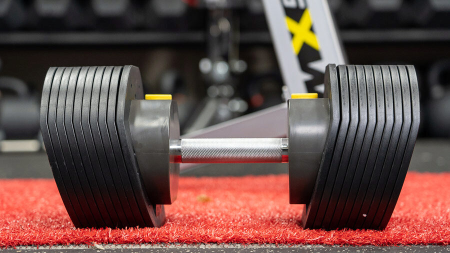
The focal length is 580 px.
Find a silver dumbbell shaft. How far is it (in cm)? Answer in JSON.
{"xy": [230, 150], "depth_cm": 69.9}
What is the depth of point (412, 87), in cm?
64.5
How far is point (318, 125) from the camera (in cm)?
64.7
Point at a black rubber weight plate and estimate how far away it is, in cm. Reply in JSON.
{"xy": [364, 147], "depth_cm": 63.4}
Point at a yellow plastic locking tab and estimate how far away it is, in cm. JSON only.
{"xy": [304, 95], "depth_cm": 68.7}
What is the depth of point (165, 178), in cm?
66.6
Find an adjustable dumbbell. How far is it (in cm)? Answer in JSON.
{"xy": [148, 145], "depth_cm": 65.6}
